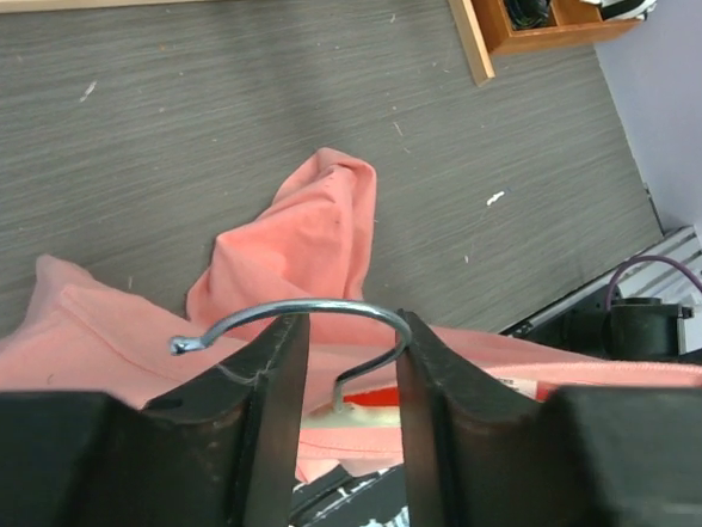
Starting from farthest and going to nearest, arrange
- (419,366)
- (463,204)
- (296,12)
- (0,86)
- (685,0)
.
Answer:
1. (685,0)
2. (463,204)
3. (296,12)
4. (0,86)
5. (419,366)

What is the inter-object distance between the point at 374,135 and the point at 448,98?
4.70 inches

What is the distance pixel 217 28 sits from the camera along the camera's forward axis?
0.468 m

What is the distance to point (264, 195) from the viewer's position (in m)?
0.467

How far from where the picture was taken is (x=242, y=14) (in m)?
0.480

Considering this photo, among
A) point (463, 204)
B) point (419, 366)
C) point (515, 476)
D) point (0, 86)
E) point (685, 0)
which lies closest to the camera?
point (515, 476)

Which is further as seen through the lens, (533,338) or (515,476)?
(533,338)

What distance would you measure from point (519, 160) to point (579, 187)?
10.7cm

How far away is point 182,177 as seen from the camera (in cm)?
43.8

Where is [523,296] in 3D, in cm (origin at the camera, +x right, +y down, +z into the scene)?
(21.4, 4.1, 57.7)

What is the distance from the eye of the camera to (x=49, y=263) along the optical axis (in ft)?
1.229

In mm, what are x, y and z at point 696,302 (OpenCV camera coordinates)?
(530, 60, 703)

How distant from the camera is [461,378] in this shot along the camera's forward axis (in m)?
0.088

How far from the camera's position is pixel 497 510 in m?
0.058

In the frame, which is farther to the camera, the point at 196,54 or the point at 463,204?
the point at 463,204

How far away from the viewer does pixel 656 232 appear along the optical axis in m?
0.690

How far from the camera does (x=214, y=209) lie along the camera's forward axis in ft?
1.463

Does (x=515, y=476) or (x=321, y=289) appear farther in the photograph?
(x=321, y=289)

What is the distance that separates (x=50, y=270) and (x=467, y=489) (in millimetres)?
393

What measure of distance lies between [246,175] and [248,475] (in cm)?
41.4

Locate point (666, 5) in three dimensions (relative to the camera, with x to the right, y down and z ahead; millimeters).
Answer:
(444, -363, 644)

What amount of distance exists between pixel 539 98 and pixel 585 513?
0.681 metres

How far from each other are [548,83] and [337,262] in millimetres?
428
